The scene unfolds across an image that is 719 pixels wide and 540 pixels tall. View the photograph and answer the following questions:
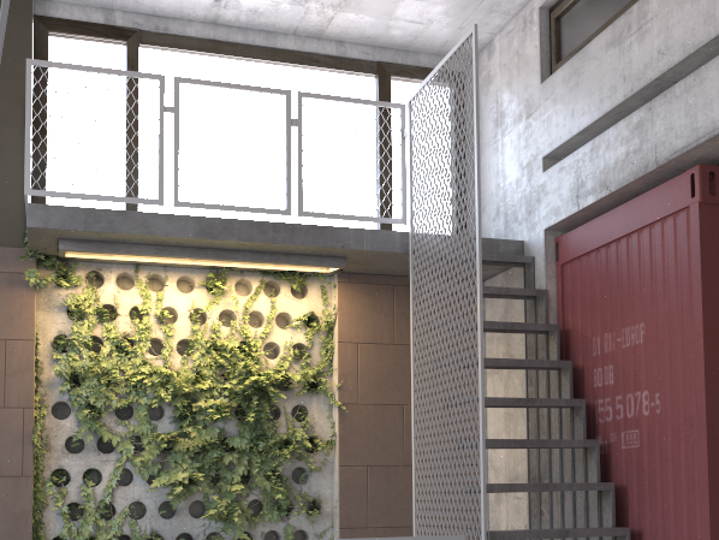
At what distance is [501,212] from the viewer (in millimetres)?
8830

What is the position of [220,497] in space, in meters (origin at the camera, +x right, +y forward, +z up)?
(-1.09, 8.22, -1.78)

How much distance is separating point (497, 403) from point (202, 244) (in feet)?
8.03

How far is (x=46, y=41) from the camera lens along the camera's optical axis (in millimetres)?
8667

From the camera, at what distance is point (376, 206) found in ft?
30.1

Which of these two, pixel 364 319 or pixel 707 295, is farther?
pixel 364 319

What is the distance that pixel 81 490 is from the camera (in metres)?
8.00

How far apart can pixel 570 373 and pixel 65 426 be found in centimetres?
381

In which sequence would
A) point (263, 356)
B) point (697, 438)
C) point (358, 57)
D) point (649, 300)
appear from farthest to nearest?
point (358, 57) > point (263, 356) > point (649, 300) > point (697, 438)

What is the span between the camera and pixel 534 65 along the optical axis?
840 centimetres

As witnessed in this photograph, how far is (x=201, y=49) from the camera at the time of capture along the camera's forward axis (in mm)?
9024

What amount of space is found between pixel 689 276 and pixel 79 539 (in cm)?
484

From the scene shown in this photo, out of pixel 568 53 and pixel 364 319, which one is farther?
pixel 364 319

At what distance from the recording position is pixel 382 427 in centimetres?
857

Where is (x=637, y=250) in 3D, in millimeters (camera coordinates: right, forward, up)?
(1828, 6881, 130)

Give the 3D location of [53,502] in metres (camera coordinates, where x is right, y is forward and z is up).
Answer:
(-2.25, 7.82, -1.71)

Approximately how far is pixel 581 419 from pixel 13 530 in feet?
13.7

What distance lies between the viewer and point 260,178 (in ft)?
29.3

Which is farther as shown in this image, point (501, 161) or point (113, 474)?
point (501, 161)

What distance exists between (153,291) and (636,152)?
391cm

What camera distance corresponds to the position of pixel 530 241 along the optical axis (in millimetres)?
8241

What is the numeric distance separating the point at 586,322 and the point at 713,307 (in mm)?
1480

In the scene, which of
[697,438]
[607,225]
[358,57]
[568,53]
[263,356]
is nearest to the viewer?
[697,438]
